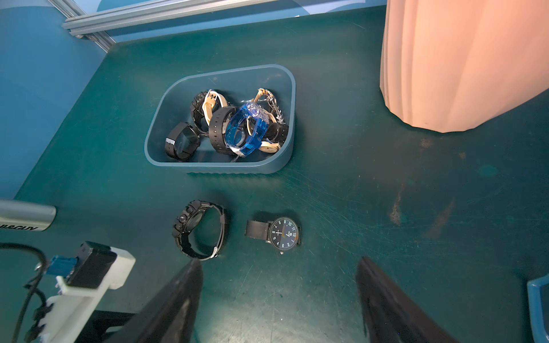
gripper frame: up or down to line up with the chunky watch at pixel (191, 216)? down
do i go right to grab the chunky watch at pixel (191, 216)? no
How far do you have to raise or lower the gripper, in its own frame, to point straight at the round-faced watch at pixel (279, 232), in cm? 10.3 centimetres down
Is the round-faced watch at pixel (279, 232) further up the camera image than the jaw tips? yes
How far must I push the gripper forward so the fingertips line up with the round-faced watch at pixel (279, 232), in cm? 13.0 centimetres
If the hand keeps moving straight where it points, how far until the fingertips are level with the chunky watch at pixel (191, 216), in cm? 14.7 centimetres
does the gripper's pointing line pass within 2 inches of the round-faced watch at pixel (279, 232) no
